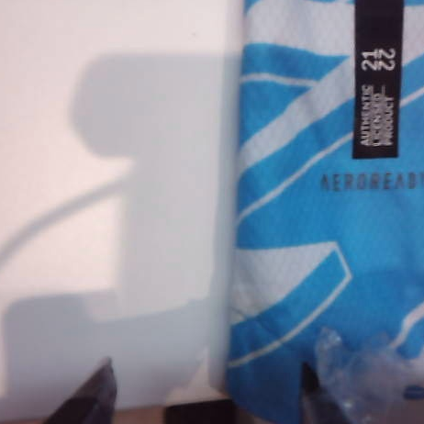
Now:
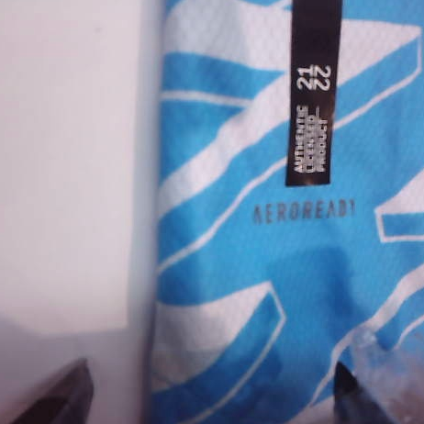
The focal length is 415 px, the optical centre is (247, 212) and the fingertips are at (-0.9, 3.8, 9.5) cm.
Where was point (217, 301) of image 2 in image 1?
[283, 248]
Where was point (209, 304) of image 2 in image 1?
[277, 249]
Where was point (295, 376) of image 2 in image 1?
[361, 332]
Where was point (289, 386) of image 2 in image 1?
[354, 339]
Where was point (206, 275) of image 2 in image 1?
[275, 225]
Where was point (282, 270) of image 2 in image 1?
[349, 234]
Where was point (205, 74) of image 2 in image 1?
[274, 60]
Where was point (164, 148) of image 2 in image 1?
[242, 120]
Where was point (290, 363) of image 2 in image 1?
[355, 318]
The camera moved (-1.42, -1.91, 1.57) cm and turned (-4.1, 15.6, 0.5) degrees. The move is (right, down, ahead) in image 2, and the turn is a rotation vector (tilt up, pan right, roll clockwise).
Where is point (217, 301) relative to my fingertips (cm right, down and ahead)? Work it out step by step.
Match in image 1: (283, 248)
Lens distortion: small
Without the rotation = (283, 248) rotated by (4.1, -15.6, -0.5) degrees = (169, 218)
Parallax in y = 218 − 301 = -83 px
Pixels from centre = 218 − 212 = 6 px
Depth = (focal length × move down − pixels from centre × move ahead) / parallax = (415 × (-1.91) − 6 × 1.57) / (-83) = (-792.65 − 9.42) / (-83) = -802.07 / (-83) = 9.7 cm
Right of the camera = (x − centre x) × depth / focal length = (217 − 247) × 9.7 / 415 = -0.7 cm
Down from the camera = (y − centre y) × depth / focal length = (301 − 212) × 9.7 / 415 = 2.1 cm
From the fingertips = (right, down, depth) − fingertips = (-0.7, 2.1, 9.7) − (-0.9, 3.8, 9.5) = (0.2, -1.7, 0.2) cm
Is that point where the fingertips would close? maybe
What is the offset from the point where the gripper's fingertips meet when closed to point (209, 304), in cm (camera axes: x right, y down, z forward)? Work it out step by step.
Match in image 1: (277, 249)
Lens distortion: small
Without the rotation = (277, 249) rotated by (4.1, -15.6, -0.5) degrees = (163, 220)
Parallax in y = 220 − 304 = -84 px
Pixels from centre = 220 − 212 = 8 px
Depth = (focal length × move down − pixels from centre × move ahead) / parallax = (415 × (-1.91) − 8 × 1.57) / (-84) = (-792.65 − 12.56) / (-84) = -805.21 / (-84) = 9.6 cm
Right of the camera = (x − centre x) × depth / focal length = (209 − 247) × 9.6 / 415 = -0.9 cm
Down from the camera = (y − centre y) × depth / focal length = (304 − 212) × 9.6 / 415 = 2.1 cm
From the fingertips = (right, down, depth) − fingertips = (-0.9, 2.1, 9.6) − (-0.9, 3.8, 9.5) = (0.0, -1.7, 0.1) cm
Is that point where the fingertips would close? maybe
